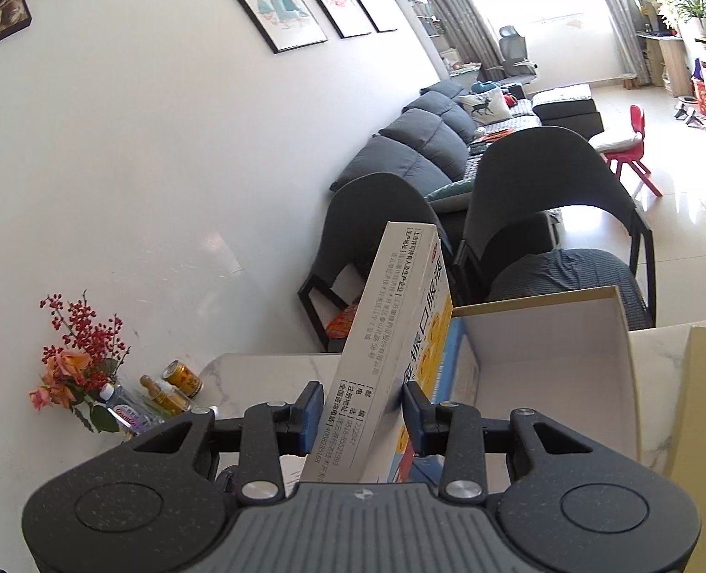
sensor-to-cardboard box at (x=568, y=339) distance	0.3 metres
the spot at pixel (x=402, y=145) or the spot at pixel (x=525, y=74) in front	the spot at pixel (x=402, y=145)
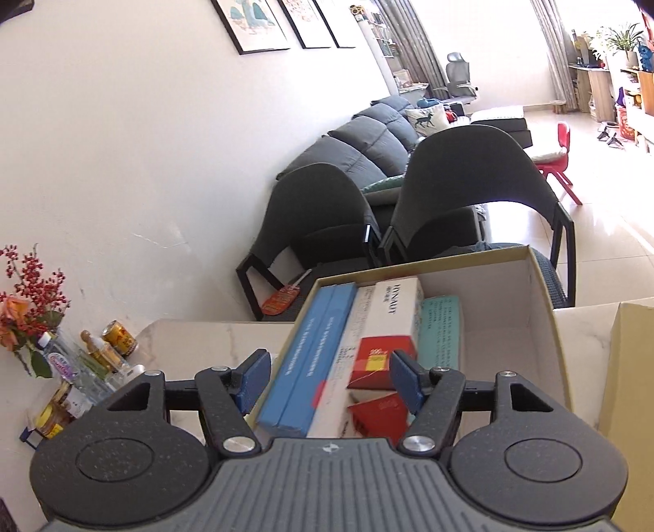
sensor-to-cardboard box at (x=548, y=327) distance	0.2 metres
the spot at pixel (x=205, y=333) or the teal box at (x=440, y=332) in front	the teal box at (x=440, y=332)
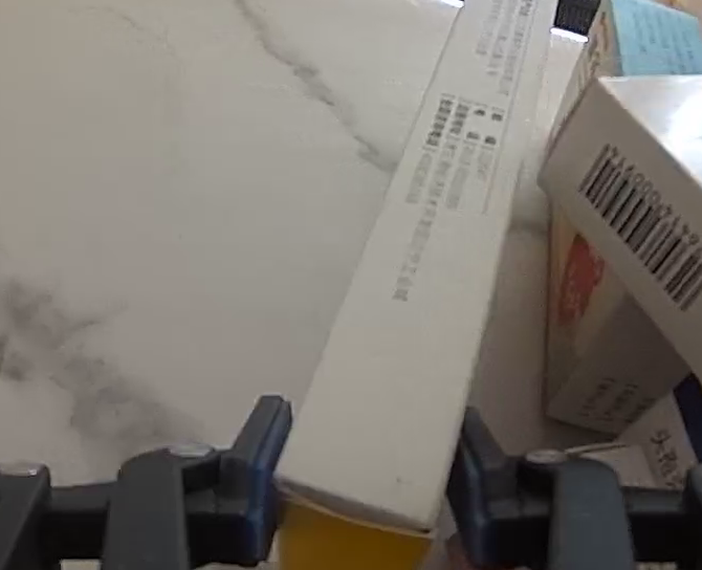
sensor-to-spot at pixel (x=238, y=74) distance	0.3 metres
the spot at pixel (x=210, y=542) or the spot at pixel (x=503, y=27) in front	the spot at pixel (x=210, y=542)
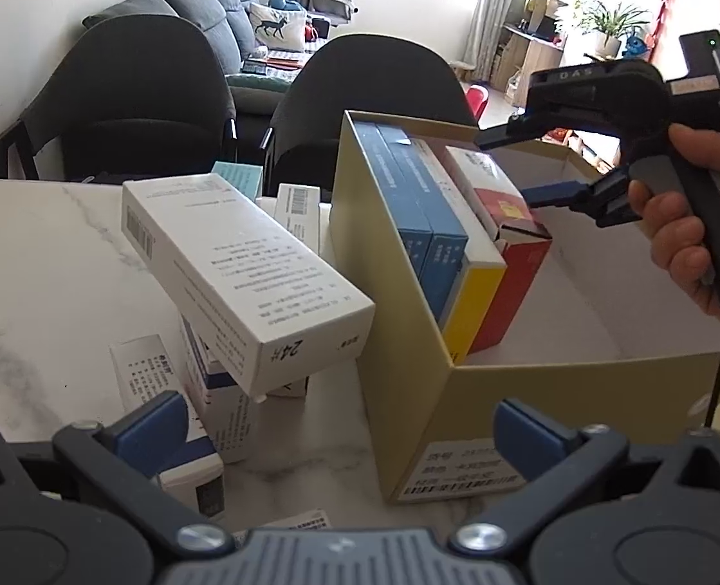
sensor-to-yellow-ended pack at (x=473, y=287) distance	0.3 metres
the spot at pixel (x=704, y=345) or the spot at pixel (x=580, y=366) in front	the spot at pixel (x=580, y=366)
